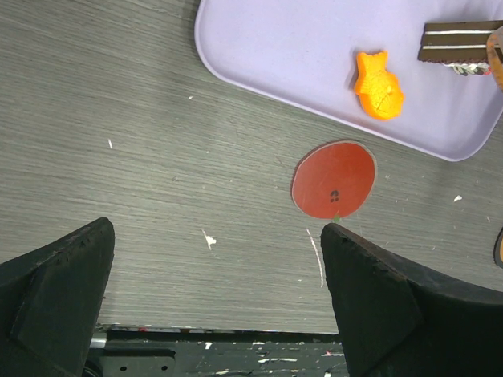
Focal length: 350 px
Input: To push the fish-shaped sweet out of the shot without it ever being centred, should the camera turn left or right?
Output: left
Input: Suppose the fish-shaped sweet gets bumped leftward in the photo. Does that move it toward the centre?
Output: yes
